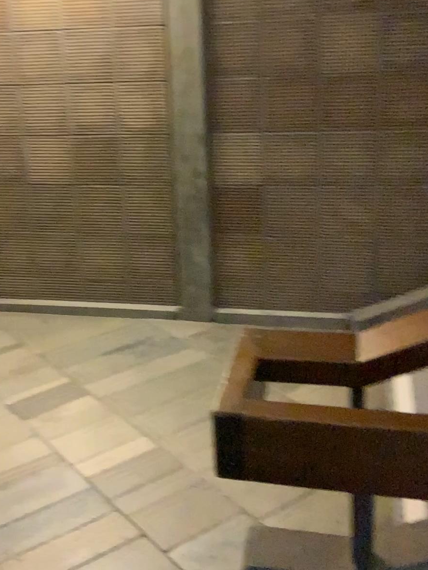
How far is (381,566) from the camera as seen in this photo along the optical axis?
58.5 inches

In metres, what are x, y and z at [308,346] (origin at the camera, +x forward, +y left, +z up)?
(1.36, -0.16, -0.11)

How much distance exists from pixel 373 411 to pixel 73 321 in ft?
9.60

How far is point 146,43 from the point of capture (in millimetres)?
3475

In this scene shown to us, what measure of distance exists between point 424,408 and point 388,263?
92 cm

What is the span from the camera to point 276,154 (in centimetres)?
354

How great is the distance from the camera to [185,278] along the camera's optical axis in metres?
3.85

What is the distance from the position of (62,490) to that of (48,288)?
1.63 m

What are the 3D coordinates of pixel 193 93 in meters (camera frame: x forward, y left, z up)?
(3.51, 0.10, 0.89)

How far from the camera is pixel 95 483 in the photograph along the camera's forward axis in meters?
2.62

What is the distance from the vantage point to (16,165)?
383cm

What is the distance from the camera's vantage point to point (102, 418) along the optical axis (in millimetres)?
3020

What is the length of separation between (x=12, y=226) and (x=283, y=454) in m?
3.04

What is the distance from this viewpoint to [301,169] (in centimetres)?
354

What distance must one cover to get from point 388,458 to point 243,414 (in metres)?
0.21

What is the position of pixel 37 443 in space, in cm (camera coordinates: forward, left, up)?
(284, 64, -58)

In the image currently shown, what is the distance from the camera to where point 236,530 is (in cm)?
239

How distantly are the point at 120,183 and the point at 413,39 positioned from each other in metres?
1.51
